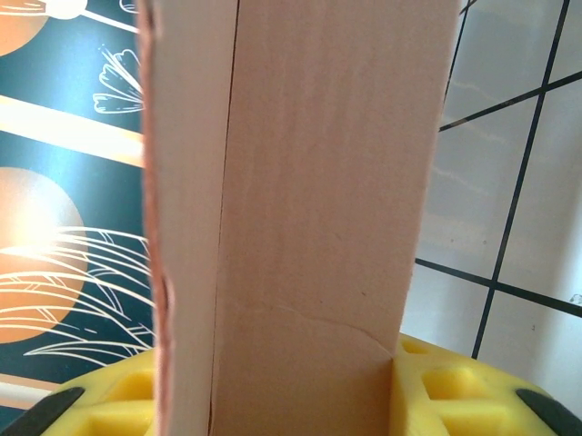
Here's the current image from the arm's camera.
I need to know if the box located at 319,183 is closer than 0.1 meters to the camera.
Answer: Yes.
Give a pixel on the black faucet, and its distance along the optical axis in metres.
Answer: This photo doesn't show any black faucet.
quick q: the spot at 122,44 under 0.79 meters from the cam?
Answer: Yes.
